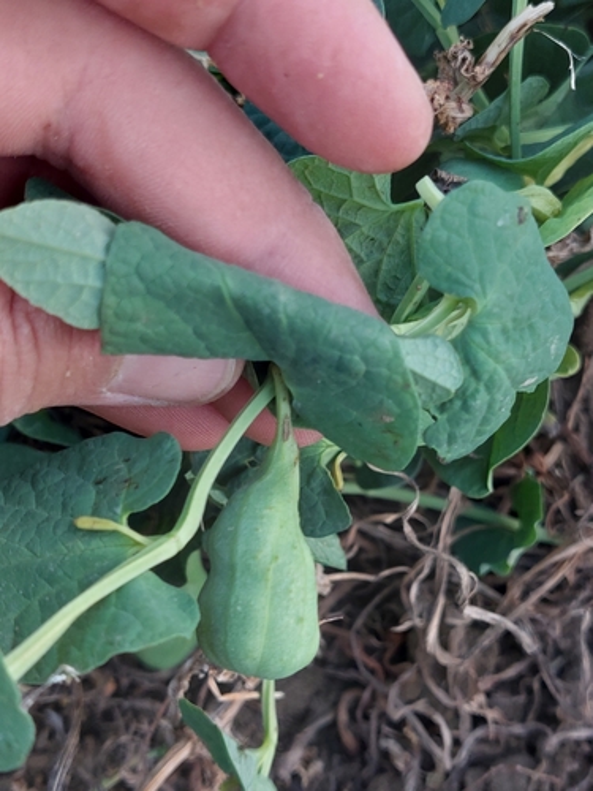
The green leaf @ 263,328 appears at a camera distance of 16 cm.
